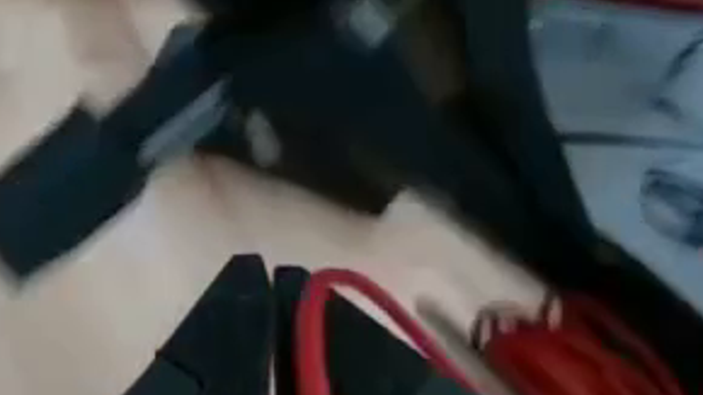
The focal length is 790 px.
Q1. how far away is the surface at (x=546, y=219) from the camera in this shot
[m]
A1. Maybe 0.173 m.

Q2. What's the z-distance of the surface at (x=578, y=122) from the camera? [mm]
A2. Approximately 2842 mm.

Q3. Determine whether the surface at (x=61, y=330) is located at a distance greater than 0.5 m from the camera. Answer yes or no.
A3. no

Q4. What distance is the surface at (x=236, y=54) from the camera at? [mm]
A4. Close to 151 mm.

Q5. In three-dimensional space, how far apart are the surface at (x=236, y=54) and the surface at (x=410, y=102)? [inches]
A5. Roughly 1.4 in.

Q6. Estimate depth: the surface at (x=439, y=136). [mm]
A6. Roughly 164 mm.

